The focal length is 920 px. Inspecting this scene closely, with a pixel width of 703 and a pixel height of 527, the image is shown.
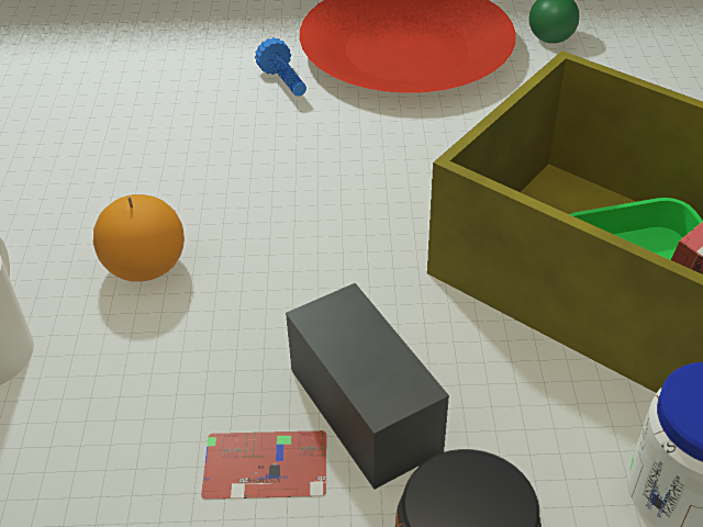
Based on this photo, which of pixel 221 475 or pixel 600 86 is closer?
pixel 221 475

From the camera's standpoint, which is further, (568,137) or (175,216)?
(568,137)

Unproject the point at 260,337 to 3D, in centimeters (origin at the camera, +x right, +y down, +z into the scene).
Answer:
(-7.2, 5.9, 74.0)

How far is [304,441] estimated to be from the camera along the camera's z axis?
26.25 inches

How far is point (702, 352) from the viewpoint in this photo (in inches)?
25.21

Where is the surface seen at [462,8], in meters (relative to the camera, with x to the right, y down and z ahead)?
(0.131, -0.299, 1.081)

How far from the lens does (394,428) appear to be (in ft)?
1.975

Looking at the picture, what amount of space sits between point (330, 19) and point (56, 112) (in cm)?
32.4

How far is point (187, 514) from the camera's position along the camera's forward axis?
2.059 feet

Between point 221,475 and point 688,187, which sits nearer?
point 221,475

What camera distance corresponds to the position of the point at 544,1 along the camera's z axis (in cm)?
101.5

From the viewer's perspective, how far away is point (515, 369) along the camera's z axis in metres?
0.712

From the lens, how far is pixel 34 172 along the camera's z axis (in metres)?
0.897

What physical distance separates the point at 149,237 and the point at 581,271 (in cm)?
33.8

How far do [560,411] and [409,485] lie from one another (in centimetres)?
20.1

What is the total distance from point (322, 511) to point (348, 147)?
40.5 centimetres

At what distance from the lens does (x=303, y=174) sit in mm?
888

